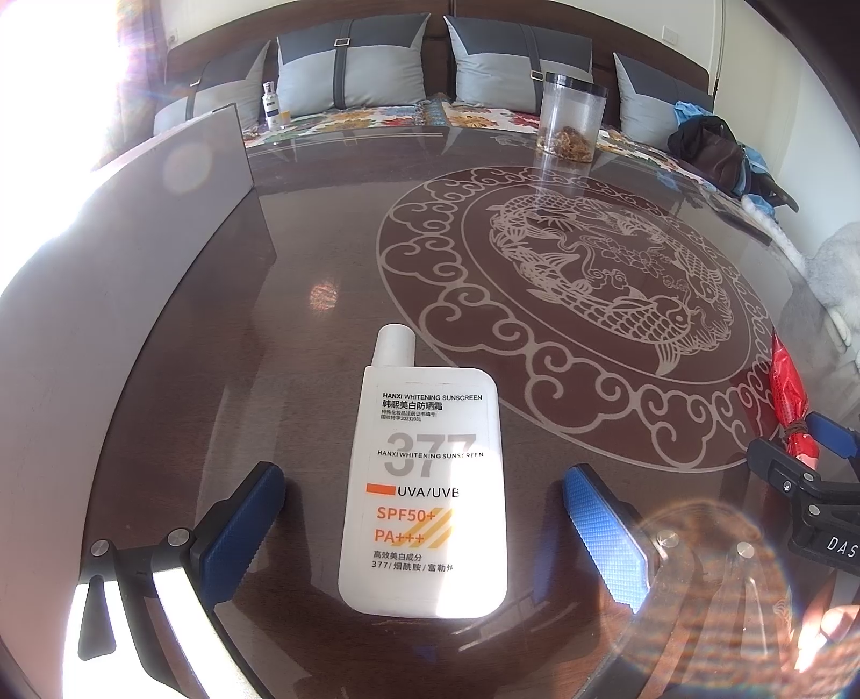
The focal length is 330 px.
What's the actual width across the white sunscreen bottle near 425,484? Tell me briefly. 1.9 in or so.
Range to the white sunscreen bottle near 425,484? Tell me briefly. 3.8 in or so.
